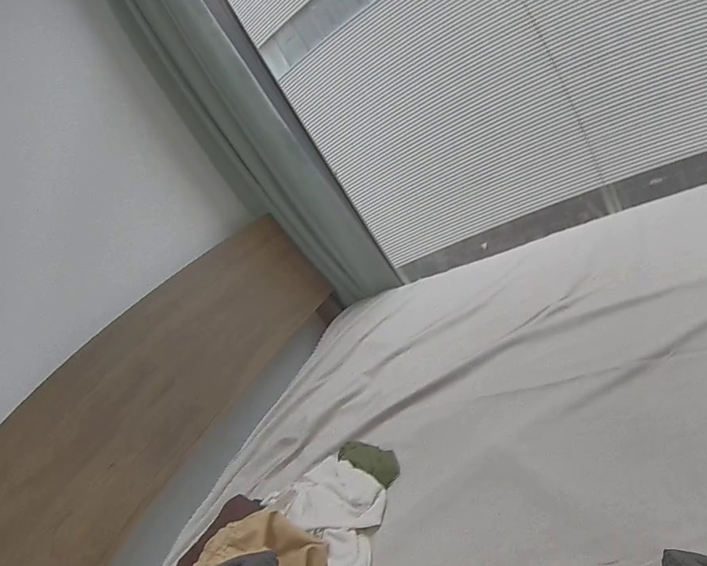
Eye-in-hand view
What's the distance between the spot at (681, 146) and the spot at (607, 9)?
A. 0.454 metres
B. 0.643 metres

A.

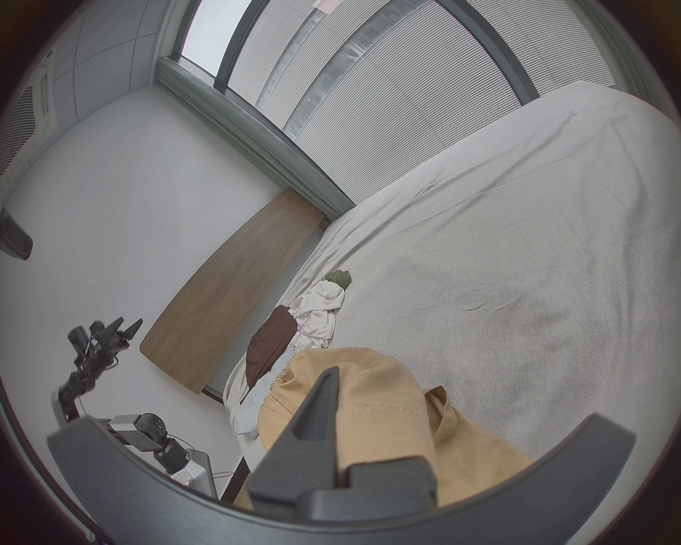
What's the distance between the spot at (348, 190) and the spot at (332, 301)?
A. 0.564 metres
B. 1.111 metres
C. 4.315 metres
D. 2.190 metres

B.

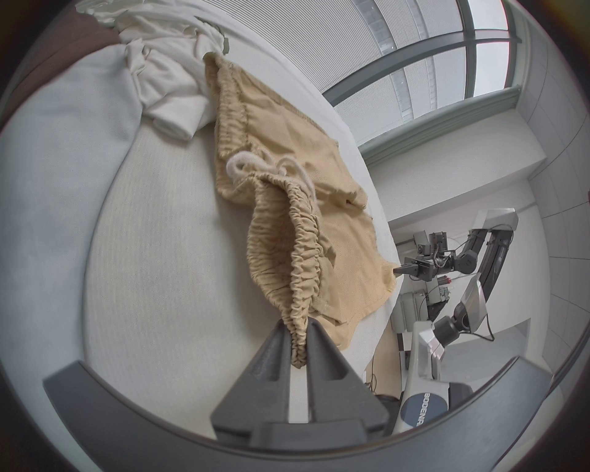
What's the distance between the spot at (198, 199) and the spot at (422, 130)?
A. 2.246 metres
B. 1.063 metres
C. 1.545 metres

A.

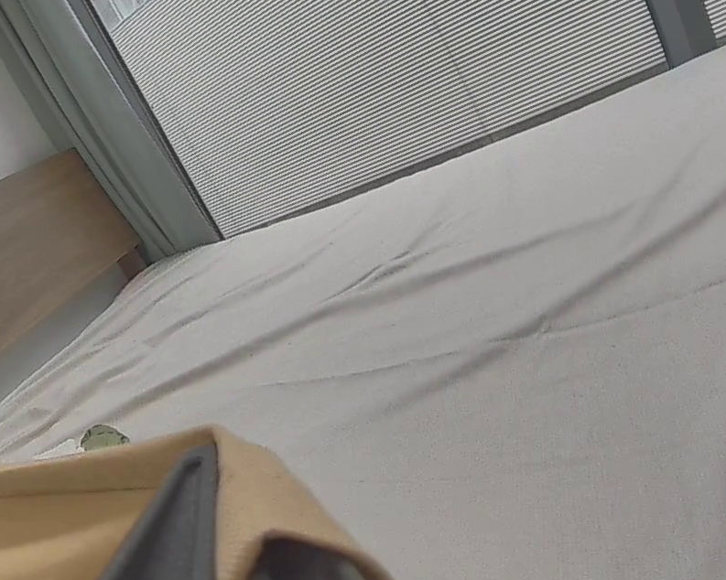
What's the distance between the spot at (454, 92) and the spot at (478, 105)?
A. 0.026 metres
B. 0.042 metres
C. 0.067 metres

C.

